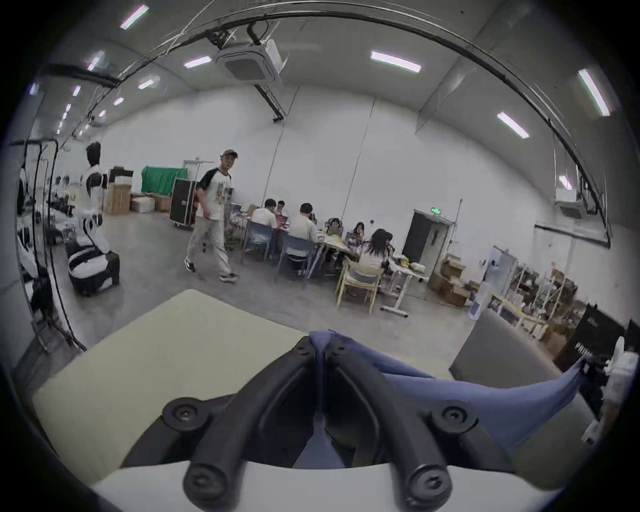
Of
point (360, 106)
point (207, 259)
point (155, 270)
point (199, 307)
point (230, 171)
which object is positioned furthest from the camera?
point (230, 171)

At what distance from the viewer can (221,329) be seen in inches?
37.50

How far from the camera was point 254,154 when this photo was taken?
555.8cm

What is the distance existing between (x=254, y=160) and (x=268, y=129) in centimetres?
118.7

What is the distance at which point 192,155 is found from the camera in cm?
577.6

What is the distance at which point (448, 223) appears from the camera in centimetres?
530.7

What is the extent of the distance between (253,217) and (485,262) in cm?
777.7

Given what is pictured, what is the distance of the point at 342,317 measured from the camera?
2.484 m

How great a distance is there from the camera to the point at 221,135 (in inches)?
216.32

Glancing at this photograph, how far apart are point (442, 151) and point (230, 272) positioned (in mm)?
6886

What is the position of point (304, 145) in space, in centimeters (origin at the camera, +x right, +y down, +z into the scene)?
(-49.7, -351.5, 532.9)

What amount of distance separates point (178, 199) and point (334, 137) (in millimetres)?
4877

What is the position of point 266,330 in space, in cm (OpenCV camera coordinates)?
(-33.1, 45.7, 108.3)

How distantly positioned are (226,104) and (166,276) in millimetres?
7108

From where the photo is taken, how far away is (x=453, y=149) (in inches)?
184.83

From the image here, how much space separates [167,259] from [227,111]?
247.77 inches

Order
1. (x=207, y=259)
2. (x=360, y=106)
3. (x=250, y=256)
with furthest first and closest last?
(x=360, y=106) → (x=250, y=256) → (x=207, y=259)

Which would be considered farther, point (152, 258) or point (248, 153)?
point (248, 153)

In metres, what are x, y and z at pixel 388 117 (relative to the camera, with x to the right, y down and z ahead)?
(2.217, -4.508, 4.786)

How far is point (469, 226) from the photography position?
204.81 inches

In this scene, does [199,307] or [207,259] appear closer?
[199,307]

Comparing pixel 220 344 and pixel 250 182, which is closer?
pixel 220 344

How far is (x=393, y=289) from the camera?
13.629 feet
